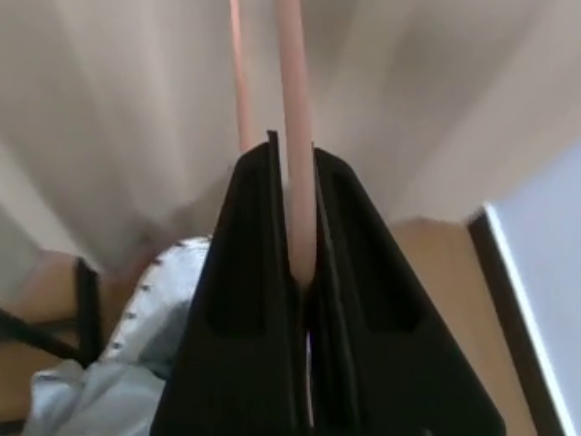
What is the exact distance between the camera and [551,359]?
42.08 inches

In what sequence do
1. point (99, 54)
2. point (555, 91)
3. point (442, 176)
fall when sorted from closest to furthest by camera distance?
point (99, 54)
point (555, 91)
point (442, 176)

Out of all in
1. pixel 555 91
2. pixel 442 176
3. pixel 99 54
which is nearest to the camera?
pixel 99 54

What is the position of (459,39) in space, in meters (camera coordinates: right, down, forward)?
(0.189, -0.201, 0.614)

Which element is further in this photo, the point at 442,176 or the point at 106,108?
the point at 442,176

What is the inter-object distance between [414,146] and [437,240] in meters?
0.412

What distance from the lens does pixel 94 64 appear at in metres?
0.532

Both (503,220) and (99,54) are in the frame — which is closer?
(99,54)

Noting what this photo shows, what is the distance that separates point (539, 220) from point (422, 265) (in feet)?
0.864

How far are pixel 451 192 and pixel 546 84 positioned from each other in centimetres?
38.0

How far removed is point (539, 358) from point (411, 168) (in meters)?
0.457

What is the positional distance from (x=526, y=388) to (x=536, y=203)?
375 millimetres

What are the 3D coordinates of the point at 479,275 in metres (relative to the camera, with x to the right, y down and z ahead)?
(0.407, 0.124, 1.219)

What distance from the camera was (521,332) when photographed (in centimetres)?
112.4

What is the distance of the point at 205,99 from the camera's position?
627mm

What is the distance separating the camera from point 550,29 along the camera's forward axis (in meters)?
0.607

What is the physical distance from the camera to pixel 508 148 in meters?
0.895

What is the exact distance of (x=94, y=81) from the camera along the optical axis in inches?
21.84

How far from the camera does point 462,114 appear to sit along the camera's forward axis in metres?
0.783

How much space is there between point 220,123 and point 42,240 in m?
0.486

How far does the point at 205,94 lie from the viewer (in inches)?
24.29

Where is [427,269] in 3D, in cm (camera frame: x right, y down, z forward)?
(29.3, 10.8, 120.4)

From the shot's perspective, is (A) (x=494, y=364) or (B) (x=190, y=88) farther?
(A) (x=494, y=364)
